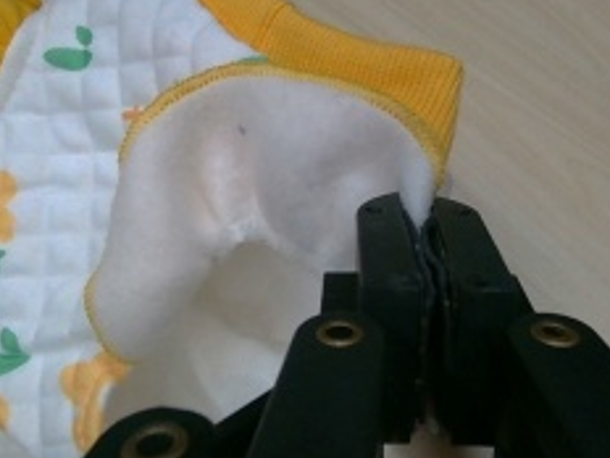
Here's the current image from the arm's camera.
Pixel x=563, y=122 has a depth from the camera of 243 mm.
The depth of pixel x=227, y=203 is 147 mm.
Of pixel x=592, y=356 and pixel x=11, y=319, the one sitting further away is pixel x=11, y=319.
Looking through the camera, pixel x=209, y=438 is about 61 mm away.
In this image, the depth of pixel x=432, y=372 is roughly 83 mm.
